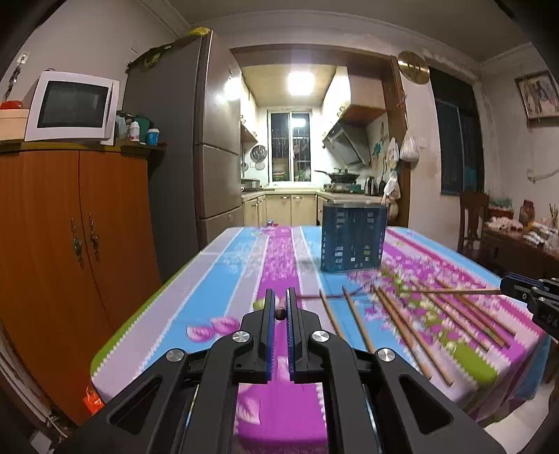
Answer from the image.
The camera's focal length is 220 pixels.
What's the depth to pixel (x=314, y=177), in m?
Roughly 3.7 meters.

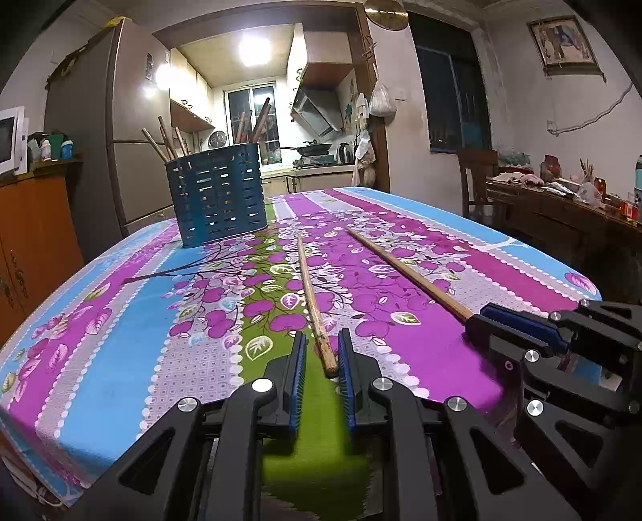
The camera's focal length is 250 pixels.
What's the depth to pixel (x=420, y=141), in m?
Roughly 1.5 meters.

